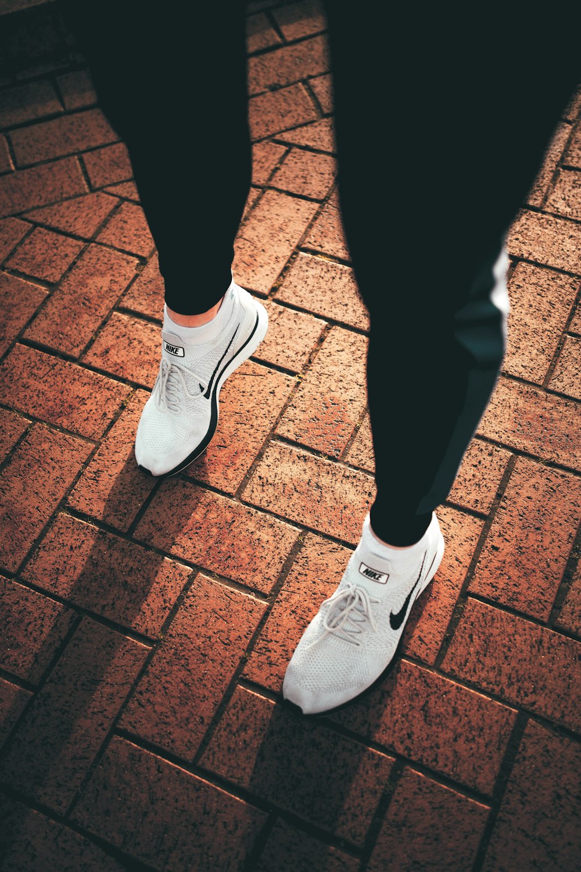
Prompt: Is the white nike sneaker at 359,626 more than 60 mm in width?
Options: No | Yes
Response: Yes

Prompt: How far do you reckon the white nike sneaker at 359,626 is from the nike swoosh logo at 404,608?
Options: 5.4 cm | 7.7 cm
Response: 5.4 cm

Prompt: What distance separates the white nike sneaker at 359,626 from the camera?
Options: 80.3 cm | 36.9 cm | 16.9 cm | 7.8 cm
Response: 80.3 cm

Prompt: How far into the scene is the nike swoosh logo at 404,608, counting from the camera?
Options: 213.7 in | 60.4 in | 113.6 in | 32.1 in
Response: 32.1 in

